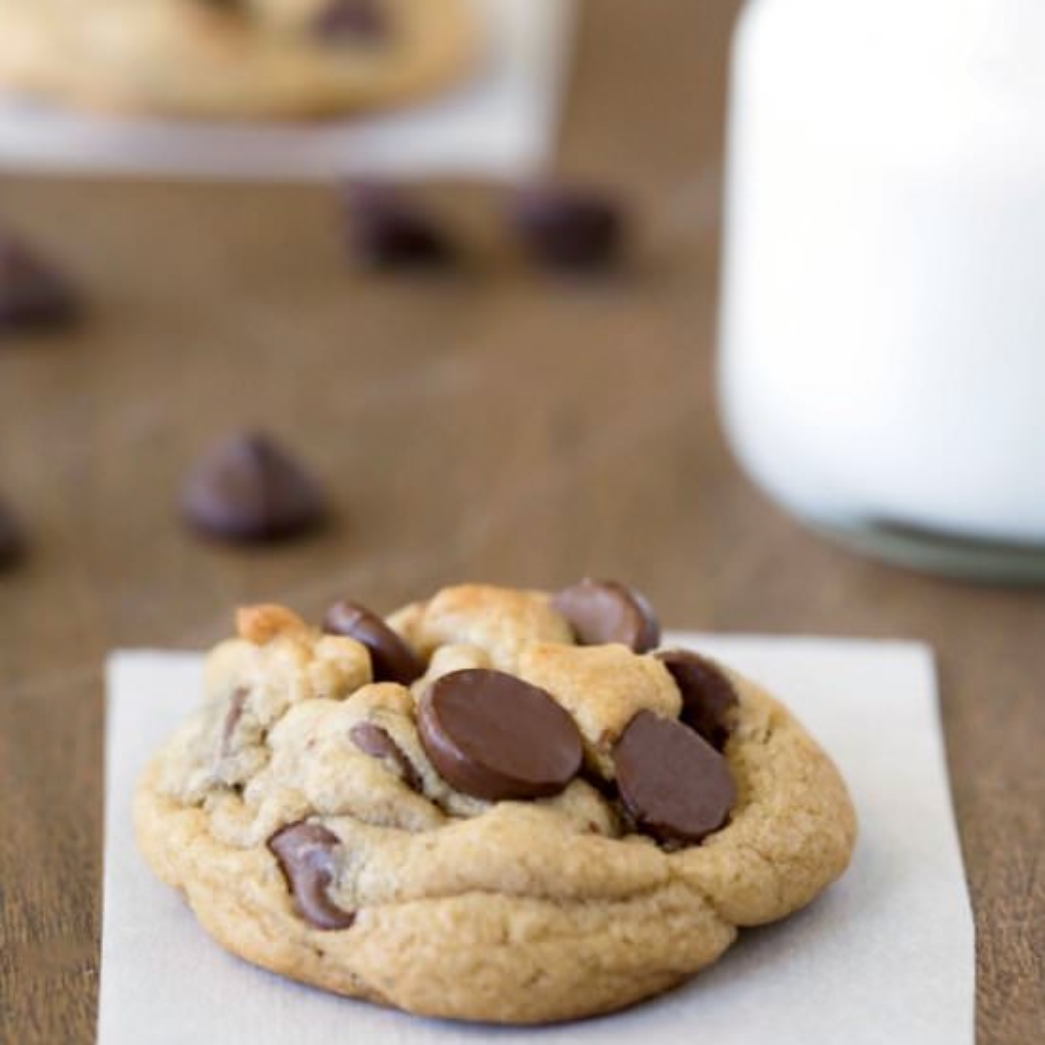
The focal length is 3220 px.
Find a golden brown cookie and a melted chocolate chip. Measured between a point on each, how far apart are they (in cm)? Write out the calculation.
Golden brown cookie: at (483, 808), depth ≈ 30.3 cm
Melted chocolate chip: at (498, 736), depth ≈ 30.4 cm
Offset in the image plane ≈ 0.7 cm
Depth offset = 30.4 − 30.3 = 0.1 cm
Straight-line distance = √(offset in the image plane² + depth offset²) = √(0.7² + 0.1²) = 0.7 cm
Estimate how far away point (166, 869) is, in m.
0.313
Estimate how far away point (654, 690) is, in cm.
31.5
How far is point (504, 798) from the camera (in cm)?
30.3
